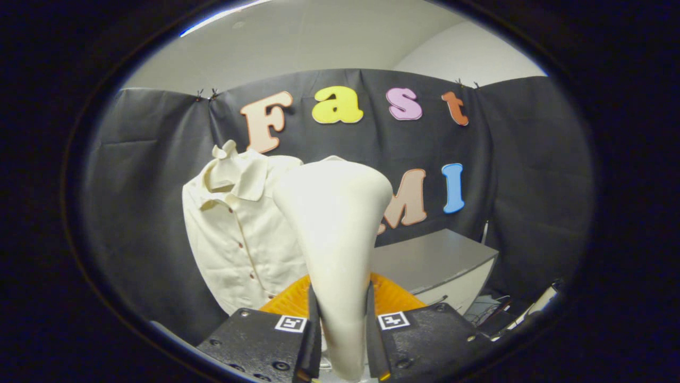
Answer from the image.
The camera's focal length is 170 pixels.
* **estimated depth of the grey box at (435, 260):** 440 millimetres
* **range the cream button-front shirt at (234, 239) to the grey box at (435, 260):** 573 millimetres
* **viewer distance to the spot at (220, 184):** 349 millimetres
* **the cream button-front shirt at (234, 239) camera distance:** 344 millimetres
